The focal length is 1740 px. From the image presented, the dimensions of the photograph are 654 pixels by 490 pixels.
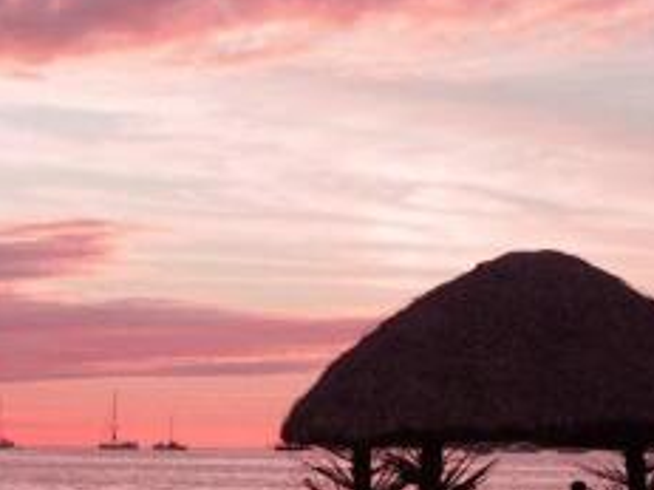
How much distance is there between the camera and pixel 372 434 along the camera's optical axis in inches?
1022

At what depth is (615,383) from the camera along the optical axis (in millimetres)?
25237

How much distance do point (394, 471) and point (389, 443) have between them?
1.27 metres

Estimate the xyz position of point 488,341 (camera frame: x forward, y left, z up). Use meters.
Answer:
(26.35, -2.45, -1.47)

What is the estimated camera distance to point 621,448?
2797cm

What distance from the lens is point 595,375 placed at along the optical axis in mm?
25404

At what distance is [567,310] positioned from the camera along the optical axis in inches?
1048

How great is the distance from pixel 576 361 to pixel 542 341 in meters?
0.67

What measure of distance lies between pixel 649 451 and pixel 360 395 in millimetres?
5142

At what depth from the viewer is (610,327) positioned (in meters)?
26.3

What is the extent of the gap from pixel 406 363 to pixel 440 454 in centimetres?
162

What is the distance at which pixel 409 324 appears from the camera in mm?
27504

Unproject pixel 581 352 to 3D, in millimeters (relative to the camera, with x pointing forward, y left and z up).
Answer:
(25863, -3805, -1609)

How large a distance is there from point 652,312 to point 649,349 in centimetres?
116

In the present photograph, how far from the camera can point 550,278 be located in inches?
1078

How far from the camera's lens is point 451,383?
25.9 meters

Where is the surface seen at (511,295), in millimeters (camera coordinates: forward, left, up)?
(27084, -2871, -799)
